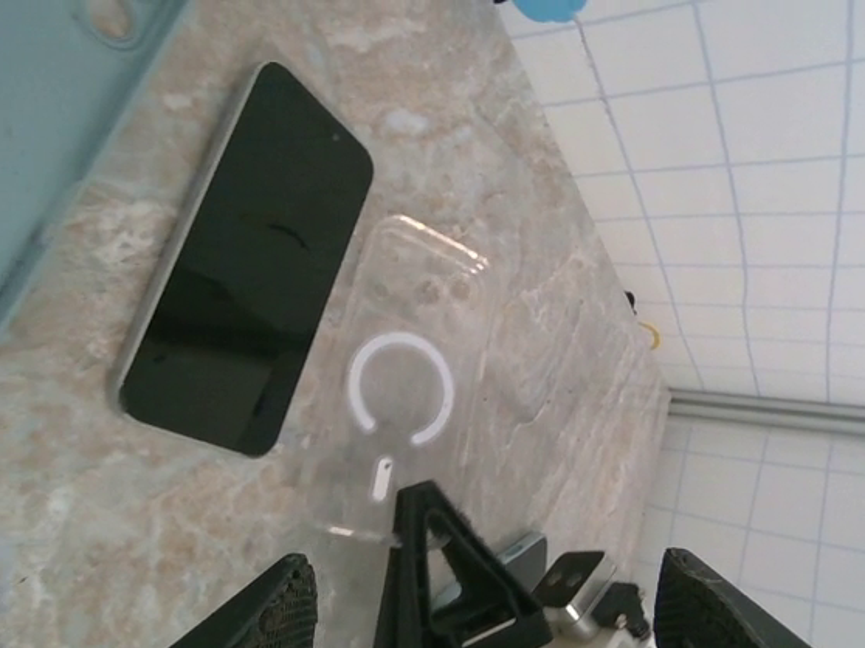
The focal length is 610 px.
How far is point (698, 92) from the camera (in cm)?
41.5
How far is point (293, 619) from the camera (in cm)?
8.4
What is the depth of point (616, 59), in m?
0.41
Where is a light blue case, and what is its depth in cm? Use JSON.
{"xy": [62, 78], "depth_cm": 17.8}
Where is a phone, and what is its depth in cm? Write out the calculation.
Location: (217, 348)
Opposite edges: (185, 436), (310, 94)
Span in pixels = √((310 - 185)² + (436 - 94)²) = 364 px
Actual span ≈ 14.4 cm
Depth = focal length × actual span / span in pixels = 610 × 14.4 / 364 = 24.1 cm
